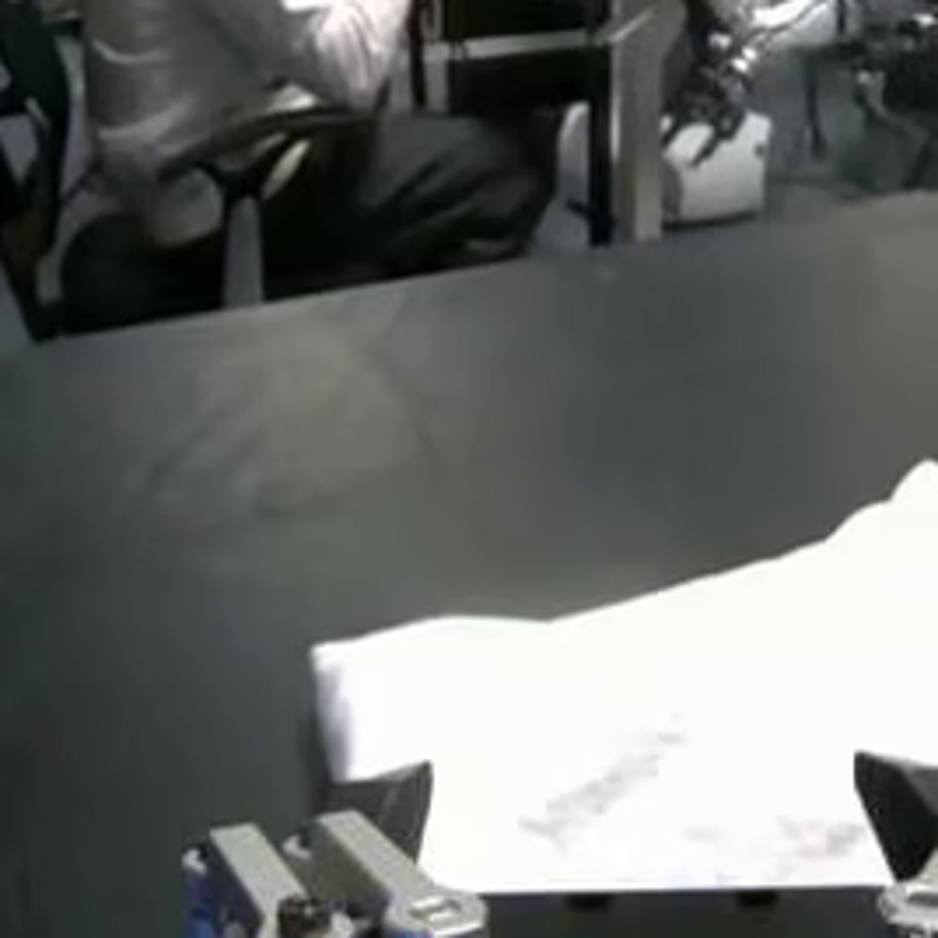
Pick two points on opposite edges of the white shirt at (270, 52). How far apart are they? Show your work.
Real size ≈ 40.2 cm
Edge pixels: (85, 52), (397, 52)
Apparent size = 397 - 85 = 312 px
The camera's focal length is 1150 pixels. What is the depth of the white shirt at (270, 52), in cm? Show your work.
Depth = focal length · real size / apparent size = 1150 · 40.2 / 312 = 148.2 cm
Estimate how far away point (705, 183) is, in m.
2.937
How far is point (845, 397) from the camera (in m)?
0.508
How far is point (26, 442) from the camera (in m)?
0.481
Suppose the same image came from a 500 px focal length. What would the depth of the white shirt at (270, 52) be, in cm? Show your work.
Depth = focal length · real size / apparent size = 500 · 40.2 / 312 = 64.4 cm
